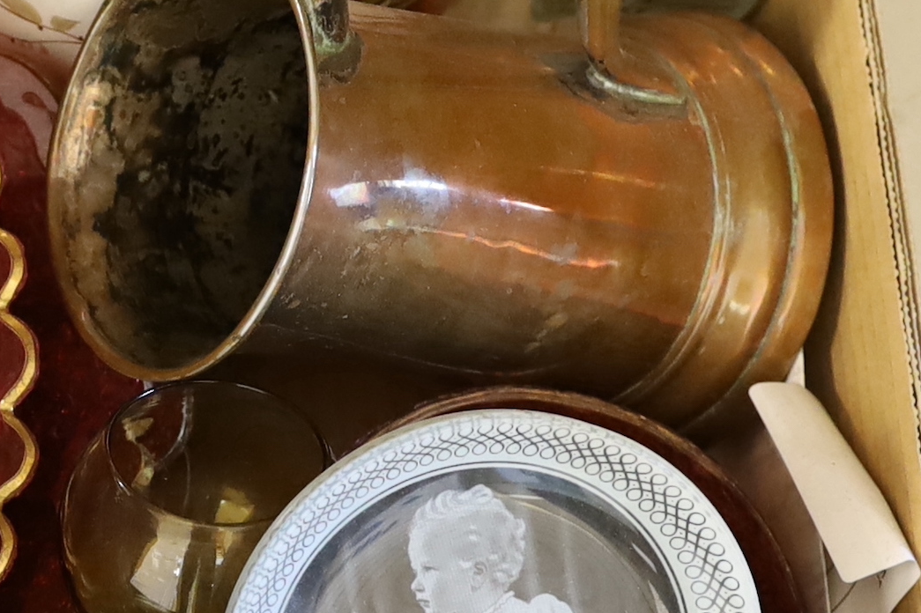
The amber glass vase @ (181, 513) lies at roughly 568 mm from the camera.
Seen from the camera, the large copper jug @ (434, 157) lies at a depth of 517 mm.
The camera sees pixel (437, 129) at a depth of 518 mm.
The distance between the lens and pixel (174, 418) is 576 mm.
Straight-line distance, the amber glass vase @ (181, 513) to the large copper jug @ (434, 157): 104 mm.
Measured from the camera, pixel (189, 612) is 553 mm away.
